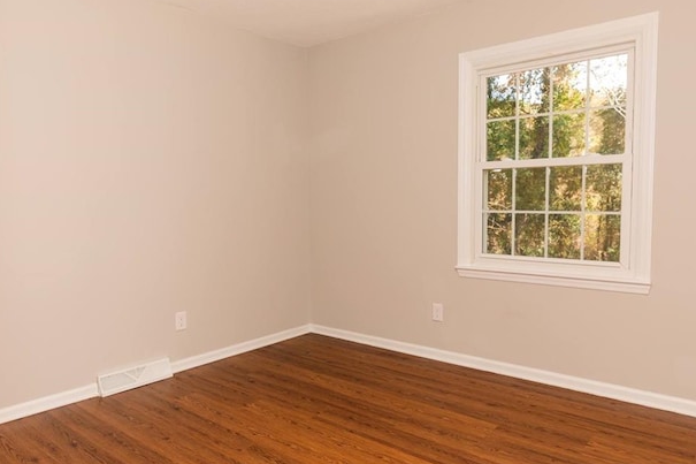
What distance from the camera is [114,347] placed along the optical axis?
325cm

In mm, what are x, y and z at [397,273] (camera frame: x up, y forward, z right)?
(-319, 3981, 381)

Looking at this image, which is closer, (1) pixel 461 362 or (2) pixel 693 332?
(2) pixel 693 332

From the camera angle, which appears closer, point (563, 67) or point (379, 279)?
point (563, 67)

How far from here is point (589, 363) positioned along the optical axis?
10.2ft

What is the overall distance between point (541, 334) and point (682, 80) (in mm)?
1640

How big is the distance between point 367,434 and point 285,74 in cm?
294

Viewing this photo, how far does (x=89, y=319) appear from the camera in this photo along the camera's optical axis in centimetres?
312

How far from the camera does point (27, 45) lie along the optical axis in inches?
110

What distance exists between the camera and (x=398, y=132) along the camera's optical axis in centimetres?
389

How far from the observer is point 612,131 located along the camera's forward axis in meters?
3.03

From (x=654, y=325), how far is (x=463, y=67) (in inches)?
77.9

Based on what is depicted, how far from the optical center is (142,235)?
3360 mm

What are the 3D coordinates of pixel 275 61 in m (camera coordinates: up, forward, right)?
(1.38, 4.20, -0.59)

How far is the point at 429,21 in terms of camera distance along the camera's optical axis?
366cm

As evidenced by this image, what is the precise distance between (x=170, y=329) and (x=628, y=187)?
9.92ft

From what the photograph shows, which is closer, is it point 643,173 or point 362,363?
point 643,173

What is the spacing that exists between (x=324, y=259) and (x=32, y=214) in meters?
2.26

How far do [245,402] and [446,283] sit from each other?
63.2 inches

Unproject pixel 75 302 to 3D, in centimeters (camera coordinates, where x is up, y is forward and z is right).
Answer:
(-41, 305, -161)

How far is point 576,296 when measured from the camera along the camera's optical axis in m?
3.13
